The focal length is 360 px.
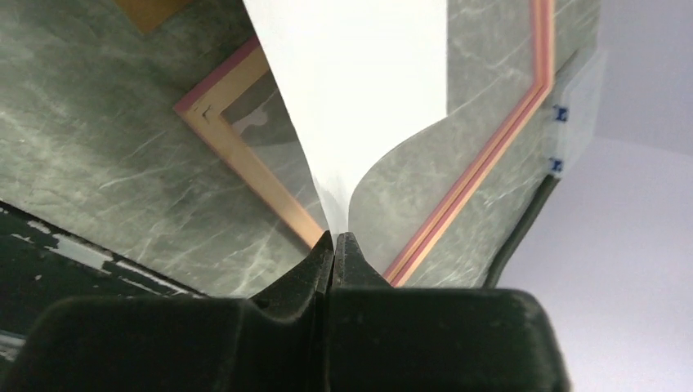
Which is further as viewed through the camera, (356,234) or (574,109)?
(574,109)

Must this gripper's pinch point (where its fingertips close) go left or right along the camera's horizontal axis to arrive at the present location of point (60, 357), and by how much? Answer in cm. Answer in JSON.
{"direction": "left", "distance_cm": 1.9}

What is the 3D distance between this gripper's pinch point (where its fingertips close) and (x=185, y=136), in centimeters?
14.1

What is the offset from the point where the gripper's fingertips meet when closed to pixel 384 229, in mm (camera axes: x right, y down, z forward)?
(43, 23, 266)

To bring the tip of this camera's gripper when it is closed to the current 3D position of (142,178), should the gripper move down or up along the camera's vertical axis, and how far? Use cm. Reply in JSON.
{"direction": "up", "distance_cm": 2.9}

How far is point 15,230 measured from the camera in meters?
0.186

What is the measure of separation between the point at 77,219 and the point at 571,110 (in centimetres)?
66.2

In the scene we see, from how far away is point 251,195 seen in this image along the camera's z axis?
278mm

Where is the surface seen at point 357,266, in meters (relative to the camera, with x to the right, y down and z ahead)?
(0.001, 0.021, 0.101)

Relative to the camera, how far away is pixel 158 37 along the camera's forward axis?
19.9 cm

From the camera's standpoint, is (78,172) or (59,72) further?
(78,172)

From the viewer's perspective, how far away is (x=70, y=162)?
0.631ft

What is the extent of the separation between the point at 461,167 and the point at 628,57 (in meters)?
0.442

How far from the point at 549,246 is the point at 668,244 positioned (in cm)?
19.4

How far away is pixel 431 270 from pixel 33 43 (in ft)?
1.626

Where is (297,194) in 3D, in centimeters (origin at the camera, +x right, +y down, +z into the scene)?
(-4.9, 0.0, 30.9)

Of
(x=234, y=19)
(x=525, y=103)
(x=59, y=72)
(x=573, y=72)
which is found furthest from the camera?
(x=573, y=72)

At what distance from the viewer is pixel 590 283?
26.17 inches

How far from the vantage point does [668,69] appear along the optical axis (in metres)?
0.613

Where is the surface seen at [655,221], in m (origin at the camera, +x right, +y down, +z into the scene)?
(0.584, 0.053, 0.675)

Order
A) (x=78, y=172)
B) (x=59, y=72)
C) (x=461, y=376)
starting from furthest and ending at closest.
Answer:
(x=78, y=172) > (x=59, y=72) > (x=461, y=376)

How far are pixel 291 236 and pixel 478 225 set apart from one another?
38.0 centimetres

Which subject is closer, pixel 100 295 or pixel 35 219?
pixel 35 219

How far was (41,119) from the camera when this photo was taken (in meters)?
0.178

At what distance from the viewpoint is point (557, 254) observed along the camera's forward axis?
0.720 meters

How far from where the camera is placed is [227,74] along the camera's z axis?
0.211 m

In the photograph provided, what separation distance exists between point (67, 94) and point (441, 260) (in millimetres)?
488
